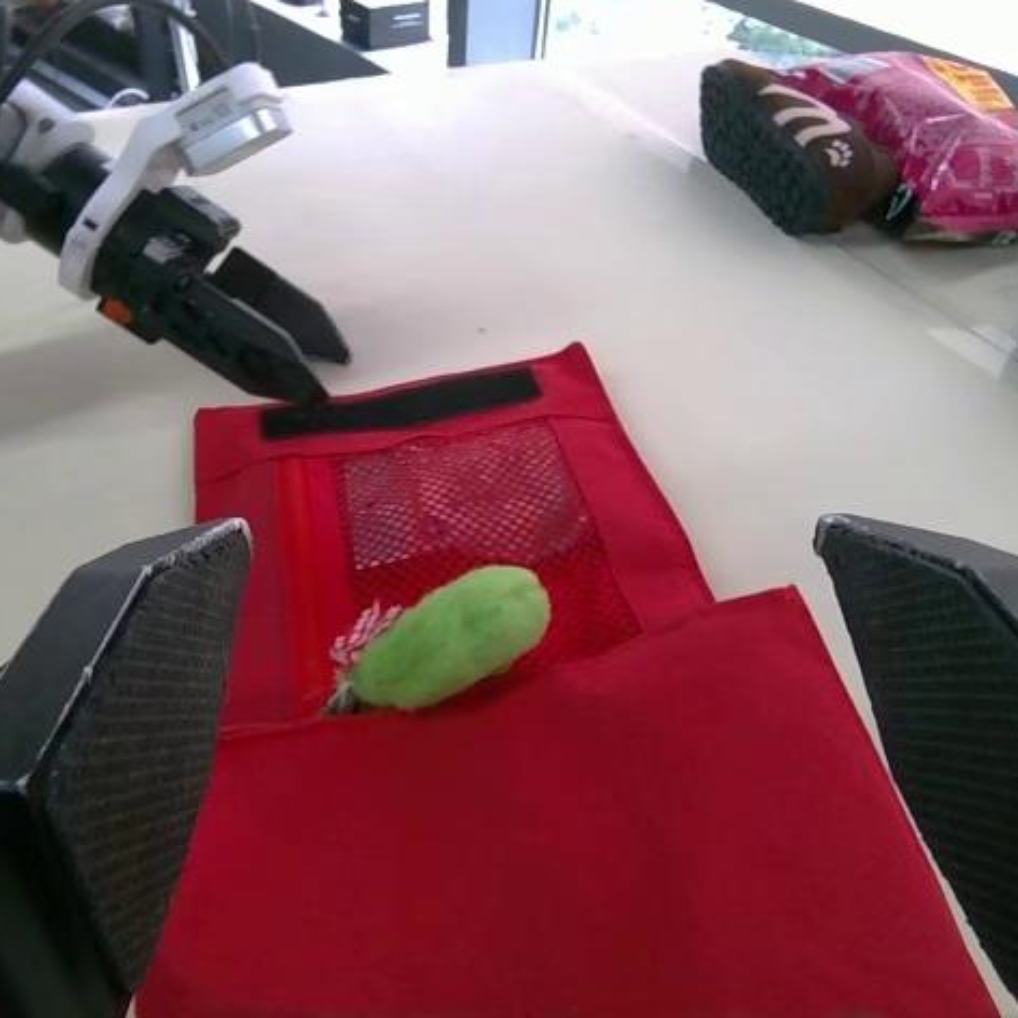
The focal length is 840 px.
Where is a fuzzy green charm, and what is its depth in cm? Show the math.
Position in the image: (475, 624)
Edge pixels: (355, 694), (544, 589)
Size in the image = sqrt((544 - 355)**2 + (694 - 589)**2) = 216 px
Real size ~ 6.2 cm
Distance = focal length * real size / size in the image = 840 * 6.2 / 216 = 24.1 cm
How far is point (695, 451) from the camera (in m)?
0.36
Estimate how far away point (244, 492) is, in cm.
33.1
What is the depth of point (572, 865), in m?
0.22
